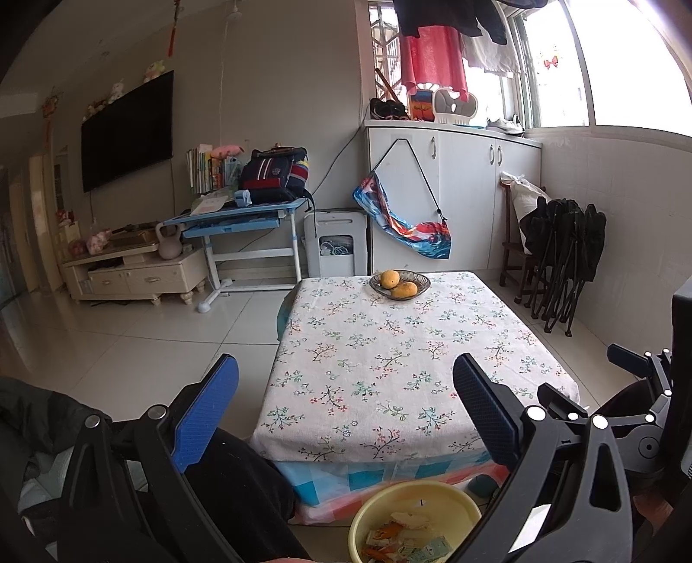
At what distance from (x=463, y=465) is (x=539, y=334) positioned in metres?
1.07

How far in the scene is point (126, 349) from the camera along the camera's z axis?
108.7cm

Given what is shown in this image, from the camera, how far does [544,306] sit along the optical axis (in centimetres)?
121.5

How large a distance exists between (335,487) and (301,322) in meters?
0.33

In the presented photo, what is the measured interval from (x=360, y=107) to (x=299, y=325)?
58.64 inches

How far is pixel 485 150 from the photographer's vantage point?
4.282 ft

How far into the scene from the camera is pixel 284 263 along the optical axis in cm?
177.7

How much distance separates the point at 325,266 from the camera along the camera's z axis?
1.59 meters

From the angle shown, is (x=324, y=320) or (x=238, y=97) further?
(x=238, y=97)

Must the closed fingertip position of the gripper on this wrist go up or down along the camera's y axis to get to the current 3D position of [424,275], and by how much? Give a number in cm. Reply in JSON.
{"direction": "up", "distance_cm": 5.2}

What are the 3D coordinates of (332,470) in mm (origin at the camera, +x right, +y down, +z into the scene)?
(-17, 272, 315)

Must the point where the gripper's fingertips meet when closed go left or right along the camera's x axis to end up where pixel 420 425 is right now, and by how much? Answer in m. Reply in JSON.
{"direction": "right", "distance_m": 0.098}

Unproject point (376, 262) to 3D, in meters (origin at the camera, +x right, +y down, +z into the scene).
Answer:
(0.193, -0.111, 1.590)

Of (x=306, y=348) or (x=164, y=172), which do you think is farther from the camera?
(x=164, y=172)

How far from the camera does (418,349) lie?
450 mm

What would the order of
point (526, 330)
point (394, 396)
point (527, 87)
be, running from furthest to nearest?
1. point (527, 87)
2. point (526, 330)
3. point (394, 396)

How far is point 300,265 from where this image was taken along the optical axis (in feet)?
5.46

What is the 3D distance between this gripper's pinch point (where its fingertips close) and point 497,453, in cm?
8.7

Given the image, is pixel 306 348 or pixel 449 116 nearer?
pixel 306 348

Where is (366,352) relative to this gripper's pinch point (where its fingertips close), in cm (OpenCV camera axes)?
(4.0, 8.8, 32.1)

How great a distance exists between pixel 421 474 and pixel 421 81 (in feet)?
5.47

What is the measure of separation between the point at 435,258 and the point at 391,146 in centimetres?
70.8

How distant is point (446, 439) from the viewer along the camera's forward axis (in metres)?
0.29

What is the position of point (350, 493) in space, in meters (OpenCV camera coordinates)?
(0.010, 0.346, 0.336)

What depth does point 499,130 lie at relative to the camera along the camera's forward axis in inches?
49.74

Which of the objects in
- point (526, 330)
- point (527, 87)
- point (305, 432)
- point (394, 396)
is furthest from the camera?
point (527, 87)

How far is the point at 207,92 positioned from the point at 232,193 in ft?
2.80
